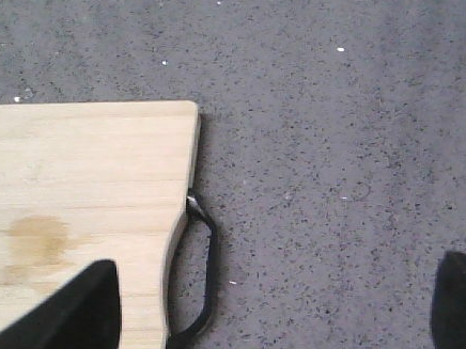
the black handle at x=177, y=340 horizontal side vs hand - Left.
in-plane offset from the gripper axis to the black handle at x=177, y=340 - Left by 5.3cm, down by 11.7cm.
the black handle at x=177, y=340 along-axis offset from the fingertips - 12.2cm.
